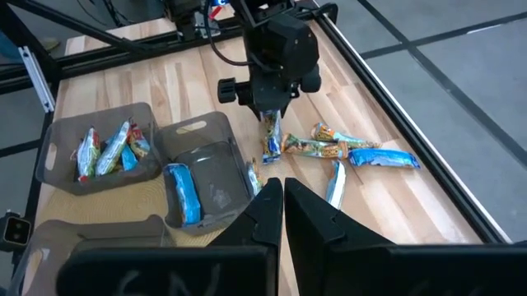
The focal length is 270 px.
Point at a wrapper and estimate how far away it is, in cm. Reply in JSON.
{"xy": [311, 148], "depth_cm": 51.6}
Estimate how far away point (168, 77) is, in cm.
68.1
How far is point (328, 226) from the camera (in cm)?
6.7
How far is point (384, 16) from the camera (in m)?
2.206
